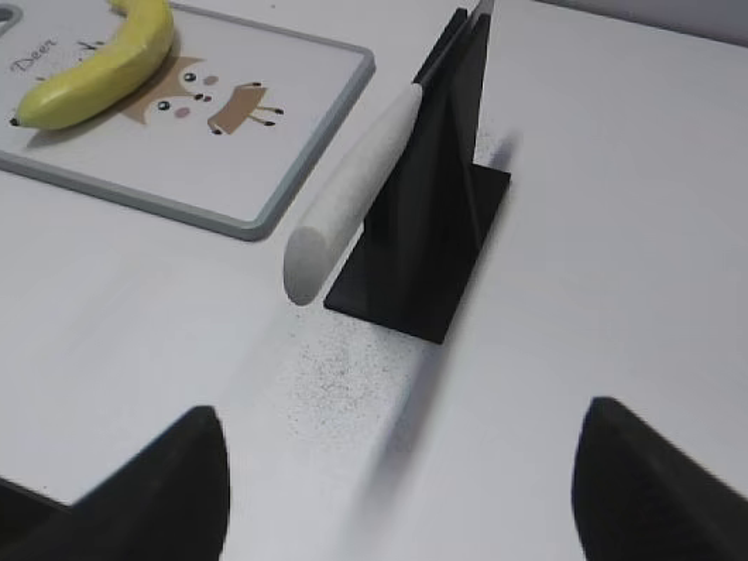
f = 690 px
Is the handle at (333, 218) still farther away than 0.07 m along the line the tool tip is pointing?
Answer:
yep
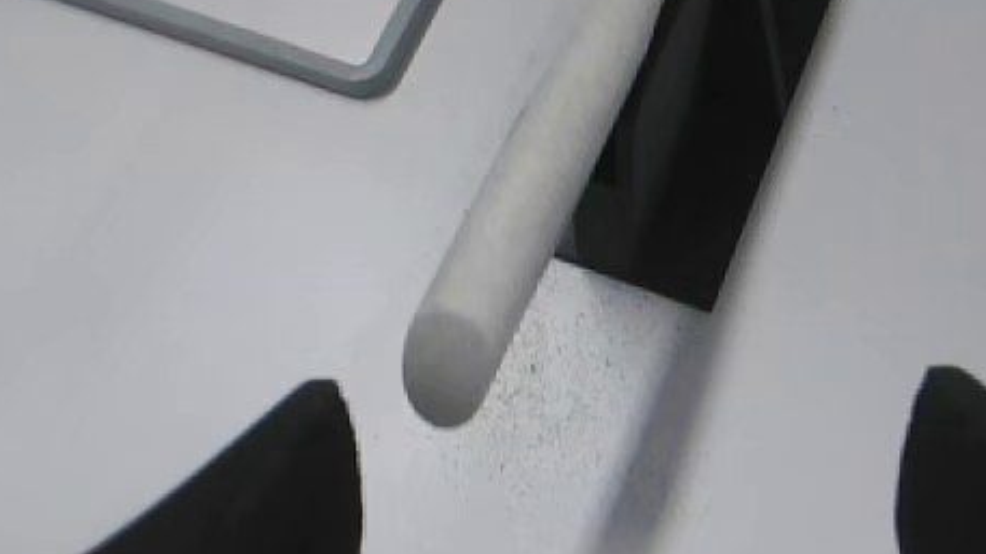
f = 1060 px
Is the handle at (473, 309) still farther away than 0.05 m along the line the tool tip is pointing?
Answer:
yep
